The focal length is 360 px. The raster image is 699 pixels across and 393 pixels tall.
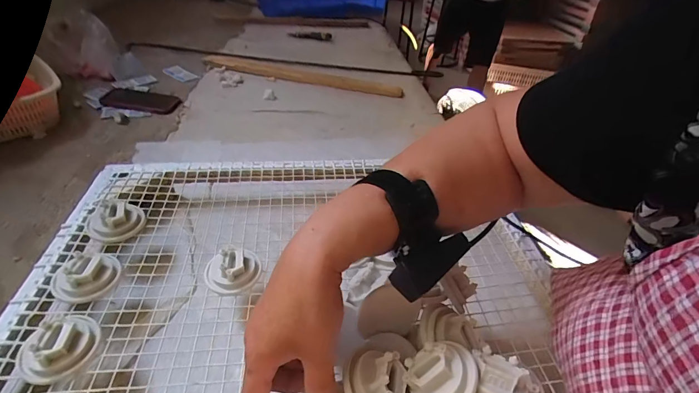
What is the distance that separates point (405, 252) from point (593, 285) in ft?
0.577

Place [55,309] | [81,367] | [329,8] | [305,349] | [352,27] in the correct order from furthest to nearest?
[329,8]
[352,27]
[55,309]
[81,367]
[305,349]

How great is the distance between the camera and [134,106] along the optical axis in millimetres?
818

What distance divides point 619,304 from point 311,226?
0.245 metres

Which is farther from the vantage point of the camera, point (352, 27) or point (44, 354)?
point (352, 27)

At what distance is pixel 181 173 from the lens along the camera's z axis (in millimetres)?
557

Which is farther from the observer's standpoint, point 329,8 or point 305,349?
point 329,8

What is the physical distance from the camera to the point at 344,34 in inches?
55.33

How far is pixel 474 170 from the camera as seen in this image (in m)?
0.304

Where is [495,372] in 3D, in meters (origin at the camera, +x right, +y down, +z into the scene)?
(0.115, 0.140, 0.285)

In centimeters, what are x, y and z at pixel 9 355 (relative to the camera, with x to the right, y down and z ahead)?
(-31.4, 14.7, 33.2)

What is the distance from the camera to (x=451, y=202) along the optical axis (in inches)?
11.93

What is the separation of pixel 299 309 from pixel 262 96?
77.5 centimetres

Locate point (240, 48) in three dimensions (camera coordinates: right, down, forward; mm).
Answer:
(-366, -499, 1212)

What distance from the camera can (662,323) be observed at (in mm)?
177

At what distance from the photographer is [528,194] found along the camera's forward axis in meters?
0.325

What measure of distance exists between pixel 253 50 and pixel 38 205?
822 millimetres

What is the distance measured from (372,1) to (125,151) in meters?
1.375

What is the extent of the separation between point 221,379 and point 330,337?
0.499ft

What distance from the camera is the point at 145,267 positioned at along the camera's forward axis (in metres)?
0.428

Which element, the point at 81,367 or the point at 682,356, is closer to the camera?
the point at 682,356

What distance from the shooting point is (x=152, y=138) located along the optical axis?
74.8 cm

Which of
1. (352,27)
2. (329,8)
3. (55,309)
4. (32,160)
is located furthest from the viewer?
(329,8)
